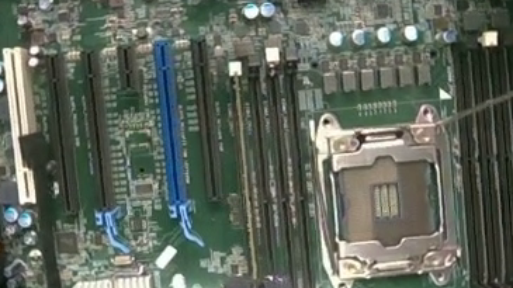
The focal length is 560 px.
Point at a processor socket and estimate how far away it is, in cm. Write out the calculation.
Pixel: (382, 177)
Endpoints: (379, 128), (392, 275)
Apparent span = sqrt((392 - 379)^2 + (275 - 128)^2) = 148 px
Actual span ≈ 8.3 cm
Depth = focal length * actual span / apparent span = 560 * 8.3 / 148 = 31.4 cm
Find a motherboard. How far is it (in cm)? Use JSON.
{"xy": [311, 128], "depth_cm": 31.1}
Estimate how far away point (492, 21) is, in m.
0.304
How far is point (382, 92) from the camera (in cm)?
31.1
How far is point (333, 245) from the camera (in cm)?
31.3
